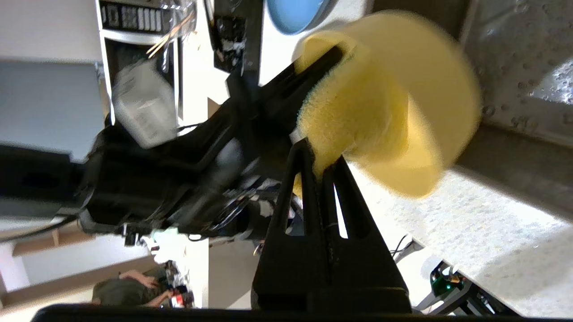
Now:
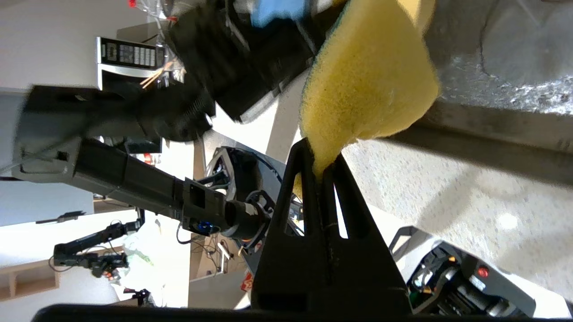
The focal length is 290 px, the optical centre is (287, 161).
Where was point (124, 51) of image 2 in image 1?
[126, 14]
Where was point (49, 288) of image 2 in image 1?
[87, 240]
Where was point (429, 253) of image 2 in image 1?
hidden
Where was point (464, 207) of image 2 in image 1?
[555, 281]
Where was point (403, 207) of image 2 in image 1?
[457, 254]
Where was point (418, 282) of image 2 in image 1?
[445, 271]
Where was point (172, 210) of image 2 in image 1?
[175, 224]
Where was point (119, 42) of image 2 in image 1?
[120, 4]
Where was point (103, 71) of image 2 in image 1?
[105, 39]
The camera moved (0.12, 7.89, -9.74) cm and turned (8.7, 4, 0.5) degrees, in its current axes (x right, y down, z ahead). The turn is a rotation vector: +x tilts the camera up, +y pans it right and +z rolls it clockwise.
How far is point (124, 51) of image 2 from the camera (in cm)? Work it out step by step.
Same point in image 1: (126, 14)
Lens distortion: small
With the camera's turn undone = (126, 14) rotated by (-8.7, -4, -0.5) degrees = (109, 62)
Parallax in x = 109 − 124 = -15 px
Pixels from centre = 109 − 287 = -178 px
Depth = (focal length × move right − pixels from centre × move ahead) / parallax = (290 × 0.12 − (-178) × (-9.74)) / (-15) = (34.8 − 1733.72) / (-15) = -1698.92 / (-15) = 113.3 cm
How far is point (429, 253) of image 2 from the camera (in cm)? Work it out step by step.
Same point in image 1: hidden, so can't triangulate
Depth ≈ 100.6 cm
